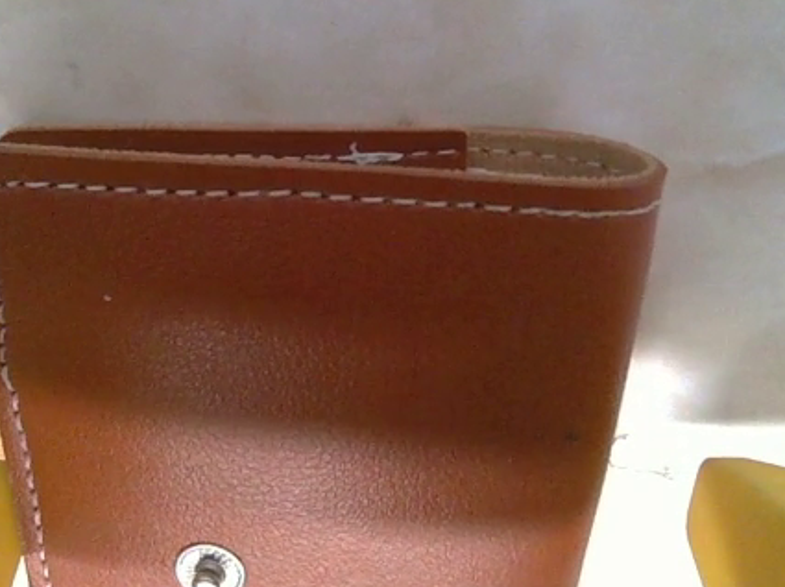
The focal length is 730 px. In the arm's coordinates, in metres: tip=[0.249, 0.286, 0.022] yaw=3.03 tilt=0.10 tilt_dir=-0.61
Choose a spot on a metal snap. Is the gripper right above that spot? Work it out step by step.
Metal snap: at (211, 571)
Where the gripper would land: (357, 494)
Error right in the image ≈ -0.018 m
Error up in the image ≈ -0.005 m
Image right, in the arm's axes = (cos(yaw), sin(yaw)) = (cos(3.03), sin(3.03)) = (-0.994, 0.111)
Image up, in the arm's axes = (-sin(yaw), cos(yaw)) = (-0.111, -0.994)
Move = error right × image right + error up × image up = -0.018 × (-0.994, 0.111) + (-0.005) × (-0.111, -0.994) = (0.018, 0.003) m
New position = tip + move = (0.249, 0.286) + (0.018, 0.003) = (0.267, 0.289) m
Length of the move = √(0.018² + 0.003²) = 0.018 m
Lined up (within 0.02 m)? 0.018 < 0.02, so yes
